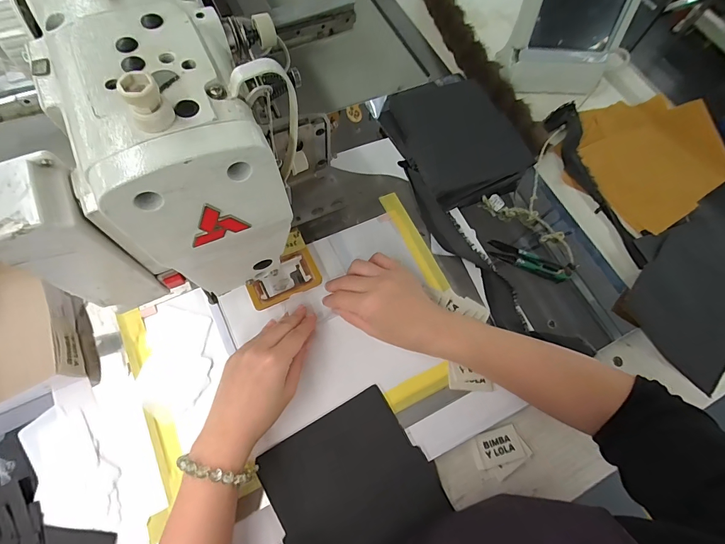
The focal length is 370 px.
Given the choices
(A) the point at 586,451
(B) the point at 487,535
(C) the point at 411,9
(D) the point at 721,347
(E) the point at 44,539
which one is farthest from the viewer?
(C) the point at 411,9

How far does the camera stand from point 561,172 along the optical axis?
21.55 inches

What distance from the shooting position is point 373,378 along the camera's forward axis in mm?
399

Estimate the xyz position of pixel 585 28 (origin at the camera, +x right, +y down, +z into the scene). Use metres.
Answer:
(0.342, -0.374, 0.560)

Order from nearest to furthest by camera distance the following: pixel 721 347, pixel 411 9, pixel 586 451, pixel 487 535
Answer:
1. pixel 487 535
2. pixel 586 451
3. pixel 721 347
4. pixel 411 9

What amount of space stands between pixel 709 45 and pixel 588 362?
2.188 metres

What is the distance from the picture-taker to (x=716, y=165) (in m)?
0.550

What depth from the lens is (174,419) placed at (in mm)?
371

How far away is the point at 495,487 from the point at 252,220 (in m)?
0.368

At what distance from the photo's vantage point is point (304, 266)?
0.424 metres

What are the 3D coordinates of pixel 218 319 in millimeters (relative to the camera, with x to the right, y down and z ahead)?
(-162, 53, 412)

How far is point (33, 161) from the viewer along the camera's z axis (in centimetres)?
19.2

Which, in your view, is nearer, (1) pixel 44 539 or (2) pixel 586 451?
(1) pixel 44 539

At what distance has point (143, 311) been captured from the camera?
0.408m

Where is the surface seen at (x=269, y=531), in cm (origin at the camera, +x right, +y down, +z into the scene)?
(-8.7, 24.3, 34.3)

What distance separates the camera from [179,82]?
202 millimetres

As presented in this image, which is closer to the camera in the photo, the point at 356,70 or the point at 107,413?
the point at 107,413

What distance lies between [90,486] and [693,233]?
78.6 centimetres

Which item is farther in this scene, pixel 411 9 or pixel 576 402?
pixel 411 9

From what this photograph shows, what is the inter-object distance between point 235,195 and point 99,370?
0.298 metres

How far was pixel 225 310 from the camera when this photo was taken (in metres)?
0.417

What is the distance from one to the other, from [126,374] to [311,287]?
0.696 ft

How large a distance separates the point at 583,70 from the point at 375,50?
33.7 cm
